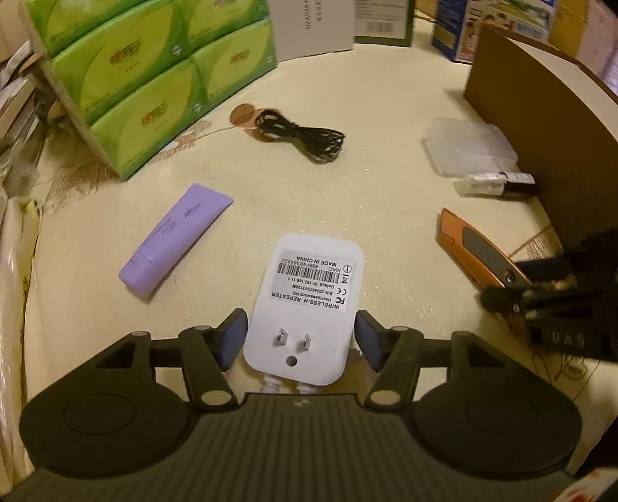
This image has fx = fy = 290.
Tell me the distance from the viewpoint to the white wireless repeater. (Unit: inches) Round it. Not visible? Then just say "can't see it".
approximately 6 inches
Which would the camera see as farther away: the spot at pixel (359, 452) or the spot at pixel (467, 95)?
the spot at pixel (467, 95)
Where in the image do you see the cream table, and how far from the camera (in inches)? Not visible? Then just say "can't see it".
(385, 200), 9 inches
